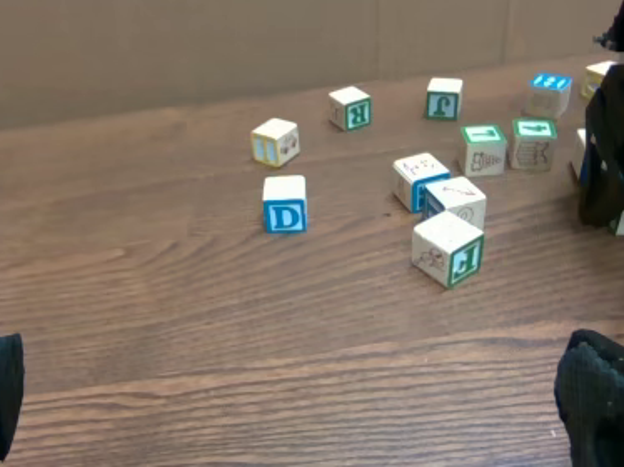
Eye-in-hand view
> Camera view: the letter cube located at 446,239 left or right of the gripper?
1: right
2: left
1
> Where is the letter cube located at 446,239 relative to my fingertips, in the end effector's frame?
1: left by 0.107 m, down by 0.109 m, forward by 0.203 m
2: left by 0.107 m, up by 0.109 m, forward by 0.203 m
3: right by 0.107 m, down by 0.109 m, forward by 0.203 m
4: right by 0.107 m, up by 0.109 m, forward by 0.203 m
3
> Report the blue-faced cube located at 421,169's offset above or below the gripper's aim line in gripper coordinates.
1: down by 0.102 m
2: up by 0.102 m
1
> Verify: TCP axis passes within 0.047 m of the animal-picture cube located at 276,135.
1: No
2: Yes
1
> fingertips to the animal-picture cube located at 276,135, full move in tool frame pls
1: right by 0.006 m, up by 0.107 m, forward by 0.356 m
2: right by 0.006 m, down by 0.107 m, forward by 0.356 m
2
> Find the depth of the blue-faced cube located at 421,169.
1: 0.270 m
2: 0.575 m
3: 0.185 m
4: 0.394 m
4
